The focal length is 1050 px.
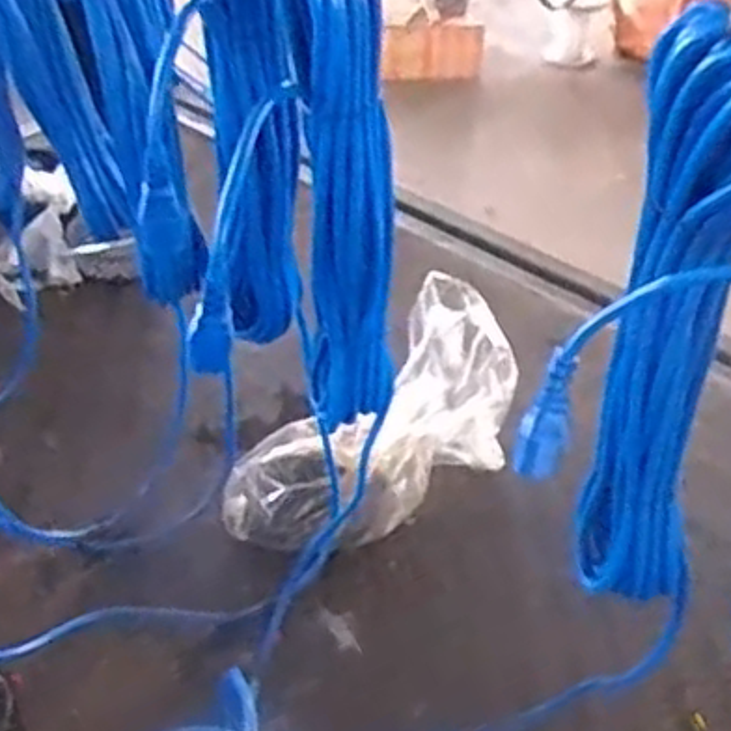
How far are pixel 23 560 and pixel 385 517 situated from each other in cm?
37.8

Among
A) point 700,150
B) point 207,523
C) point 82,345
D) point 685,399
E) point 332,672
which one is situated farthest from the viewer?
point 82,345

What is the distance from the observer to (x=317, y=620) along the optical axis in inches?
40.49

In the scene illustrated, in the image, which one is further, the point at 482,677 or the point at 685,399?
the point at 482,677

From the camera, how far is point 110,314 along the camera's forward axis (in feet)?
5.03

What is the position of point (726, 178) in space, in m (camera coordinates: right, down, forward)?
(0.163, -0.084, 0.476)

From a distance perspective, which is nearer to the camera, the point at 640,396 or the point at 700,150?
the point at 700,150

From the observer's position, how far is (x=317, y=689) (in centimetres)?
97.0

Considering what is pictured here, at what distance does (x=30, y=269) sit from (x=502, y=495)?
76.3 cm

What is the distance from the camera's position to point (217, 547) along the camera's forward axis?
1100mm

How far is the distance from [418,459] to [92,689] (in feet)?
1.30

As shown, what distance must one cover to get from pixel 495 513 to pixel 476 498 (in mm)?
28

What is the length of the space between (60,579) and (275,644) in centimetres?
26.0

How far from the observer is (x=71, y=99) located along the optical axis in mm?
983

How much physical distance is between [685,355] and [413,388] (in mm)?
687

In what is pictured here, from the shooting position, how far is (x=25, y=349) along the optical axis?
154.8 cm

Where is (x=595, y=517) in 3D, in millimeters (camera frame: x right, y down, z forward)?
(138, 91, 619)

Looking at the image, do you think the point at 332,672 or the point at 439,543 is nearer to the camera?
the point at 332,672

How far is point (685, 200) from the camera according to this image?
1.605 ft

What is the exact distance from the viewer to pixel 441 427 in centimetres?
118.8

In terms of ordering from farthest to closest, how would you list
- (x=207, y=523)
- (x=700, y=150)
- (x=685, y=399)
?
(x=207, y=523)
(x=685, y=399)
(x=700, y=150)

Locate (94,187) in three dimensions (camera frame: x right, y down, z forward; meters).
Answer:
(-0.252, -0.164, 1.026)

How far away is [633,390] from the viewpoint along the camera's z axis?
0.56m
